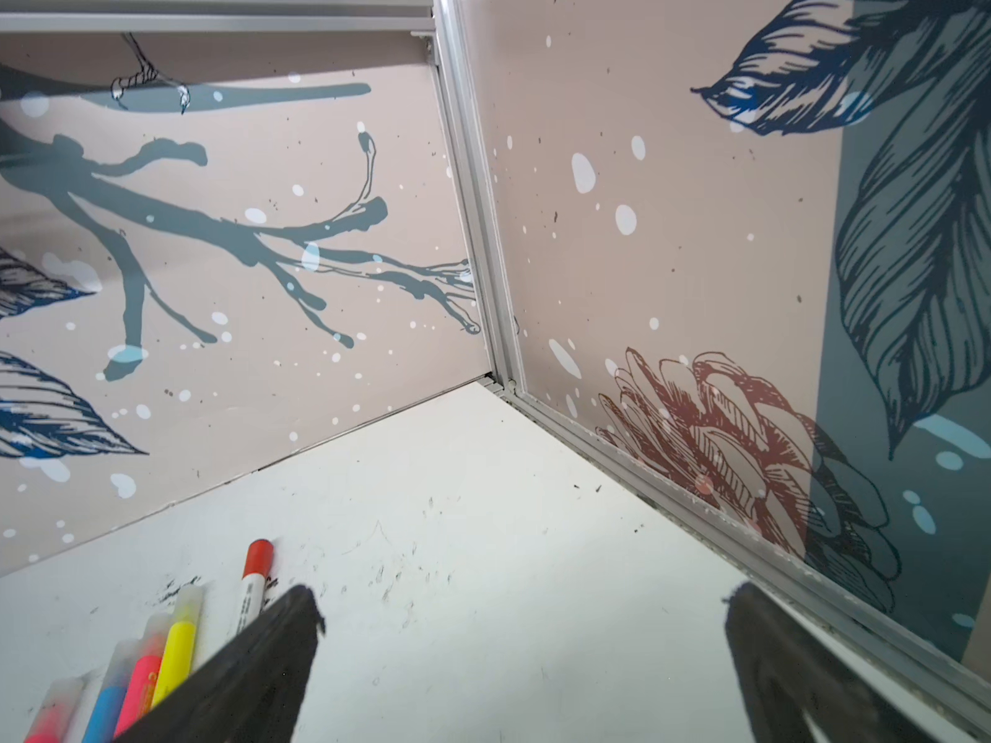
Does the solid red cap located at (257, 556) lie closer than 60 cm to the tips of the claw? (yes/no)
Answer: Yes.
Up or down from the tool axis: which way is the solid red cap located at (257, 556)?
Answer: Down.
